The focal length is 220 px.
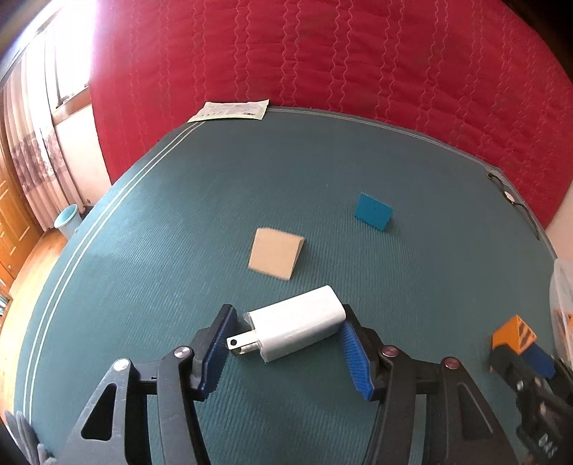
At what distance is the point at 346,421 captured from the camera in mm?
88

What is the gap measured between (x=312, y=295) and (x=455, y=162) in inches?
16.33

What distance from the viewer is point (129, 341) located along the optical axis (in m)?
0.106

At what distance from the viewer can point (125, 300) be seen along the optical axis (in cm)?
12.3

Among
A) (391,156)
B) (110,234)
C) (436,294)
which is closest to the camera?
(436,294)

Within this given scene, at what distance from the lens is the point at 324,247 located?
16.1cm

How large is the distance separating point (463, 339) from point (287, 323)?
0.439ft

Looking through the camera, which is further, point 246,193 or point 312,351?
point 246,193

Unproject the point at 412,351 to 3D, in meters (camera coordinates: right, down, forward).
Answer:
(0.077, 0.062, 0.112)

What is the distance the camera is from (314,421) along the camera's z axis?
0.088 meters

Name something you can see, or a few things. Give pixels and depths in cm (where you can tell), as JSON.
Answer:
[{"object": "tan wedge block", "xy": [276, 258], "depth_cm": 13.9}, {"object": "paper packet", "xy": [233, 111], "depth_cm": 34.3}, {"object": "white plug adapter", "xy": [297, 327], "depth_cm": 9.0}, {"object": "desk", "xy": [179, 233], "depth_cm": 16.4}, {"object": "blue wedge block", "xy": [372, 216], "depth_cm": 17.2}, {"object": "red quilted cover", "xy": [322, 61]}]

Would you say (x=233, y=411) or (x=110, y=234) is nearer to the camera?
(x=233, y=411)

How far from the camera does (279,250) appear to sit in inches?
5.44

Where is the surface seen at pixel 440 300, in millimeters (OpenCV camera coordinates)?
(114, 37, 134)

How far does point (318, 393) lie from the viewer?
9.9cm

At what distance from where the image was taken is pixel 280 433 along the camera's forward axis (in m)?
0.084

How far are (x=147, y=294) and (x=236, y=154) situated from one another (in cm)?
19.1

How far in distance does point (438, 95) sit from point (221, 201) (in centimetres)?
49.0
